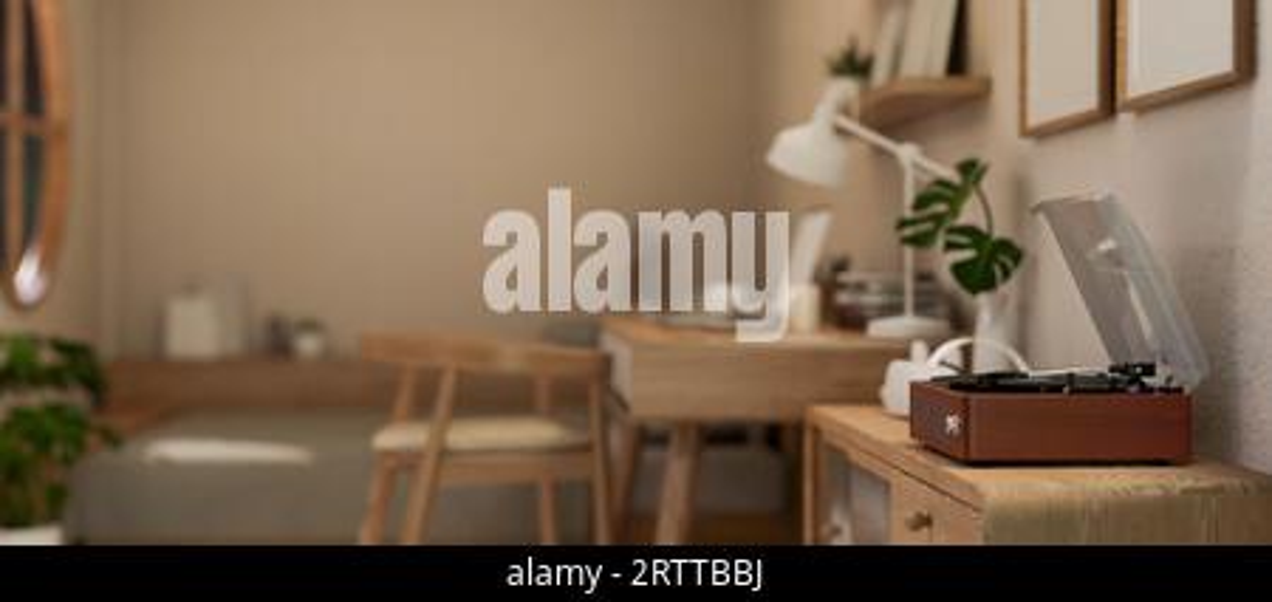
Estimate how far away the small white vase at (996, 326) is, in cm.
227.1
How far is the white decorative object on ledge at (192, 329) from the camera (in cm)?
471.1
